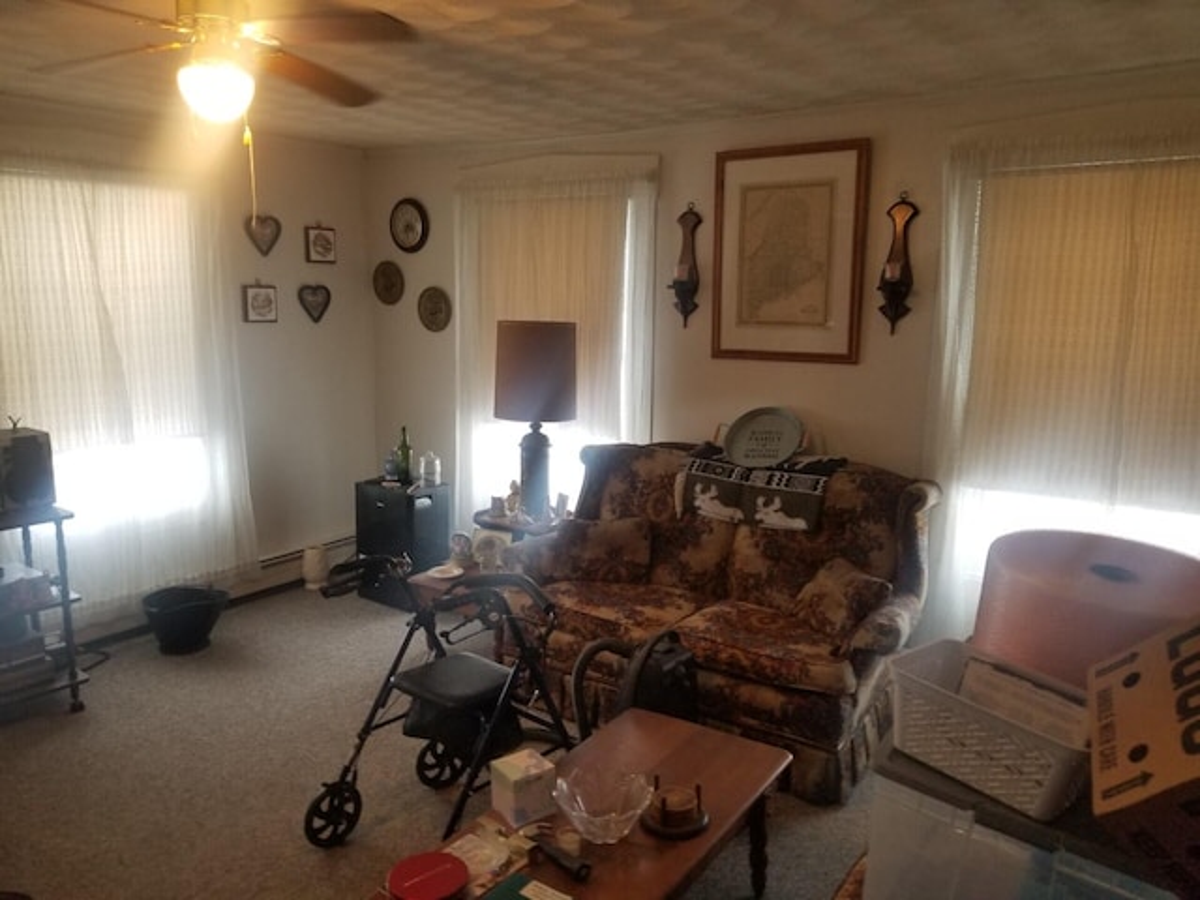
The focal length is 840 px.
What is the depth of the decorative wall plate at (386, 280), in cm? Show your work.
Opposite edges: (388, 260), (388, 305)
Physical span ≈ 28.6 cm
Span in the image = 305 - 260 = 45 px
Depth = focal length · physical span / span in the image = 840 · 28.6 / 45 = 533.9 cm
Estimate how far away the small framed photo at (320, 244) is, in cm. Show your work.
Opposite edges: (320, 224), (320, 263)
Physical span ≈ 23.6 cm
Span in the image = 263 - 224 = 39 px
Depth = focal length · physical span / span in the image = 840 · 23.6 / 39 = 508.3 cm
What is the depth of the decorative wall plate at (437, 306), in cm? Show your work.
Opposite edges: (434, 285), (434, 332)
Physical span ≈ 28.7 cm
Span in the image = 332 - 285 = 47 px
Depth = focal length · physical span / span in the image = 840 · 28.7 / 47 = 512.9 cm
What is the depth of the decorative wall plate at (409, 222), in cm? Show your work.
Opposite edges: (409, 196), (409, 254)
Physical span ≈ 34.9 cm
Span in the image = 254 - 196 = 58 px
Depth = focal length · physical span / span in the image = 840 · 34.9 / 58 = 505.4 cm
